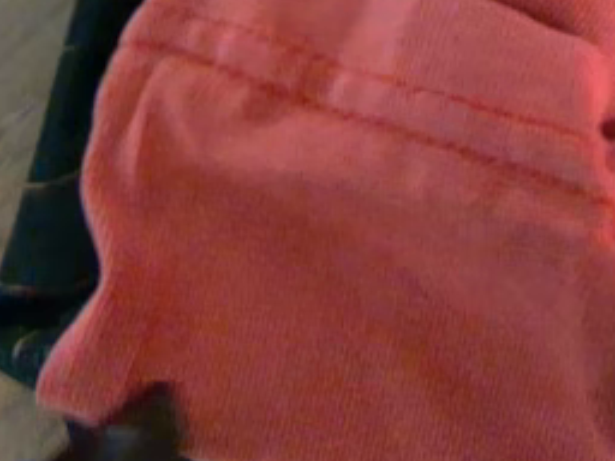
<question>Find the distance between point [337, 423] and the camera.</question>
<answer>104 mm</answer>
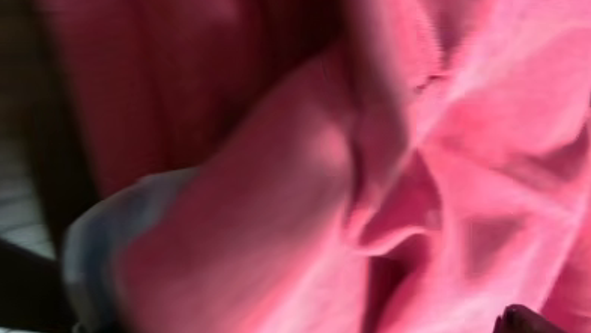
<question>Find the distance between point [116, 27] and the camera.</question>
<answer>75 mm</answer>
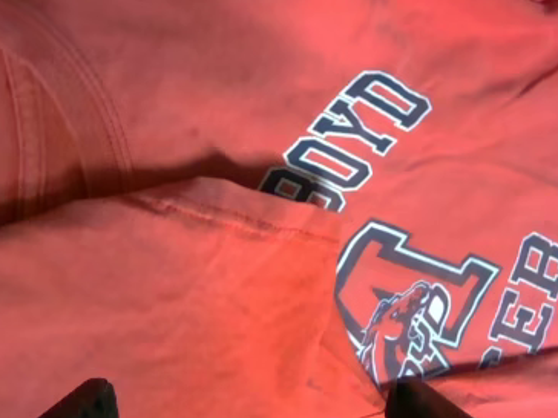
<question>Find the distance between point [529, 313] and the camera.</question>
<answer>325 mm</answer>
